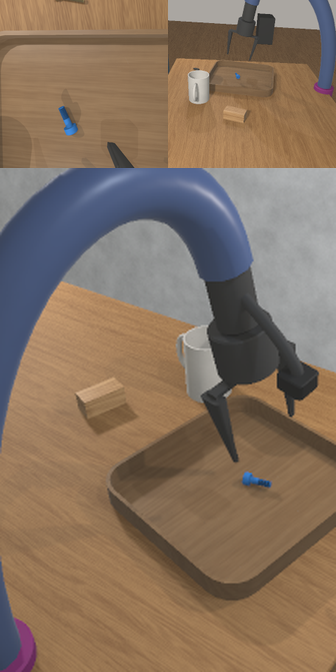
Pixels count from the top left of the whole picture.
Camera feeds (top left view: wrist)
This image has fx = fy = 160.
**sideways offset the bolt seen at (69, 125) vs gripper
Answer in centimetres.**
Right: 1.8cm.

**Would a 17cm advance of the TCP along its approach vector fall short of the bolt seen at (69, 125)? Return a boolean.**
False

